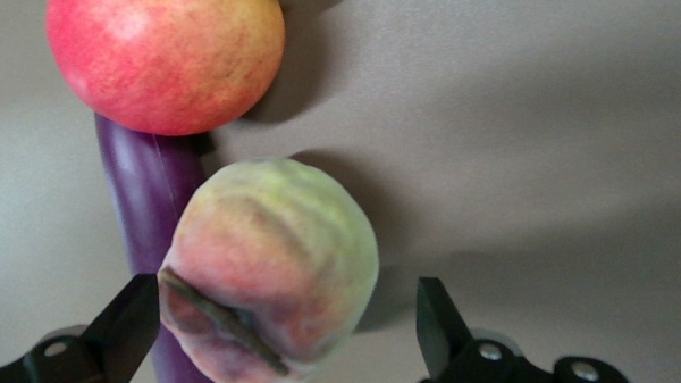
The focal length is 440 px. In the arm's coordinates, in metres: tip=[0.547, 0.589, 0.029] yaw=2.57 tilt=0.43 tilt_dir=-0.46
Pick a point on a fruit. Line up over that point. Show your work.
Fruit: at (268, 273)
Where the gripper would land: (291, 286)
Gap right in the picture ≈ 0.008 m (measured in the arm's xy plane; from this camera angle, the point appears left of the landing spot)
Gap up in the picture ≈ 0.022 m
Picture right, in the arm's axes = (cos(yaw), sin(yaw)) = (cos(2.57), sin(2.57)) = (-0.841, 0.541)
Picture up, in the arm's axes = (-sin(yaw), cos(yaw)) = (-0.541, -0.841)
Move = gap right · picture right + gap up · picture up = 0.008 · (-0.841, 0.541) + 0.022 · (-0.541, -0.841) = (-0.019, -0.014) m
Goal = tip + move = (0.547, 0.589) + (-0.019, -0.014) = (0.528, 0.575) m
Length of the move = √((-0.019)² + (-0.014)²) = 0.024 m
Already lined up (within 0.02 m)? 0.024 ≥ 0.02, so no
